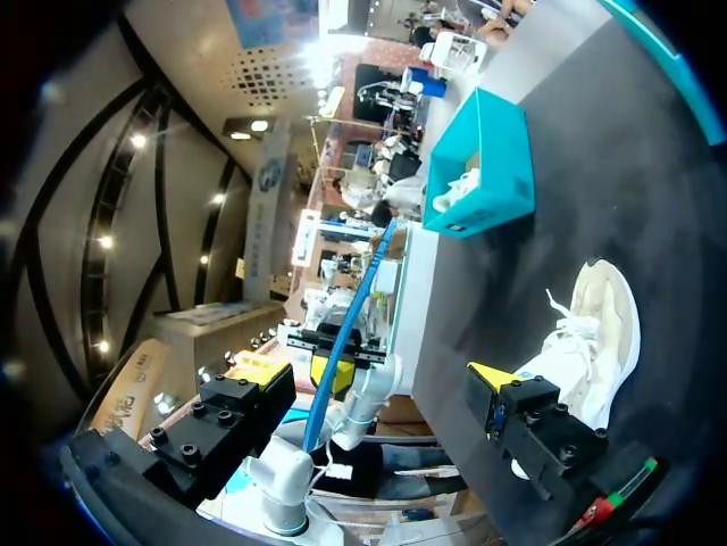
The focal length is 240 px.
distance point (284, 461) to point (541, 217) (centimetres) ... 68.2
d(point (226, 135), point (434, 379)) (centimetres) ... 782.7
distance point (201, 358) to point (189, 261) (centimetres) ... 272.2
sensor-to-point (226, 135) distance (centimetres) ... 502.1
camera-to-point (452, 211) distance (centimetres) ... 52.9
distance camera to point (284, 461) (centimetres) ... 32.8
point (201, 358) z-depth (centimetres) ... 399.9
